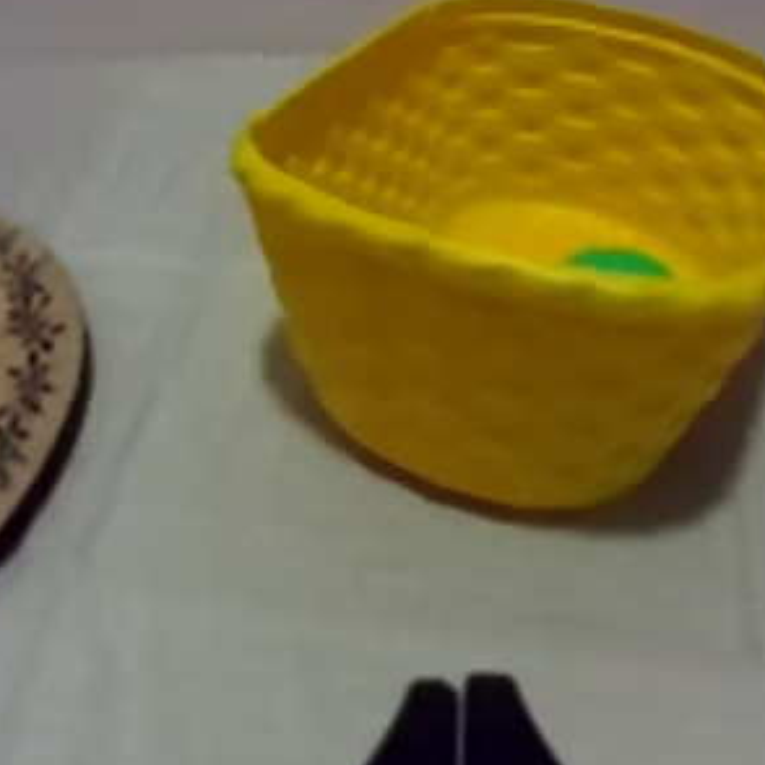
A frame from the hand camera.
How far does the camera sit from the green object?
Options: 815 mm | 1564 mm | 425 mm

425 mm

